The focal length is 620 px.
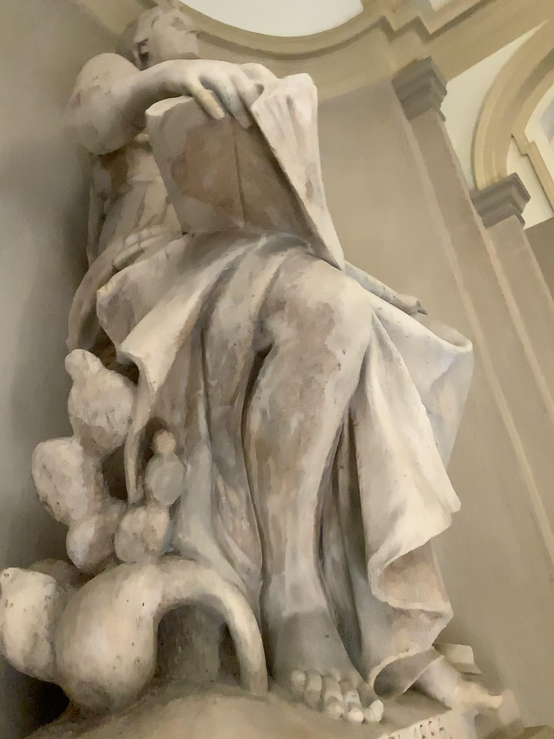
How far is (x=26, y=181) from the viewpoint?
2.49 m

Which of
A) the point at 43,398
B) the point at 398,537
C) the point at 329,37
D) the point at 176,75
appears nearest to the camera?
the point at 398,537

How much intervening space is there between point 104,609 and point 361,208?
3.05 m

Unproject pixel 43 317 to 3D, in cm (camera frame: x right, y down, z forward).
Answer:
(-87, -19, 230)

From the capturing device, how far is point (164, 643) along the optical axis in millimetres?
1520

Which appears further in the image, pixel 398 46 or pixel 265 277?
pixel 398 46

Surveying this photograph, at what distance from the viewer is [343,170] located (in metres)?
3.96

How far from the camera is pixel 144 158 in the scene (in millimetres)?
2234

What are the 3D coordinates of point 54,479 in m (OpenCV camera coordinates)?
(-0.54, 0.27, 1.50)

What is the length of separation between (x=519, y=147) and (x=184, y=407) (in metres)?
3.39

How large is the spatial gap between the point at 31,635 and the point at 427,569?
37.3 inches

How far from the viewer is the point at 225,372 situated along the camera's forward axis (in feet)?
4.91

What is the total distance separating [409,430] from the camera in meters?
1.53

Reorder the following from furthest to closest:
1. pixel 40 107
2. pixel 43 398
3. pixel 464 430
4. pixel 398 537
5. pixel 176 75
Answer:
pixel 464 430, pixel 40 107, pixel 43 398, pixel 176 75, pixel 398 537

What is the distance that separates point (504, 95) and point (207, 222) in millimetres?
3200

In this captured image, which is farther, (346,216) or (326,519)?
(346,216)

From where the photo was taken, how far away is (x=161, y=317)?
56.8 inches

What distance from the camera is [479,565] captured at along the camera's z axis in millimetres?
2865

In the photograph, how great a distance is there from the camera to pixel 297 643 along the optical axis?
4.96ft

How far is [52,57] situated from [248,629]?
2795mm

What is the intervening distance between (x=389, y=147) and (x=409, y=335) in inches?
106

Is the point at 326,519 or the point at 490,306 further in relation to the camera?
the point at 490,306

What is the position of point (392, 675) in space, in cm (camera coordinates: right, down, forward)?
(29, 79, 159)
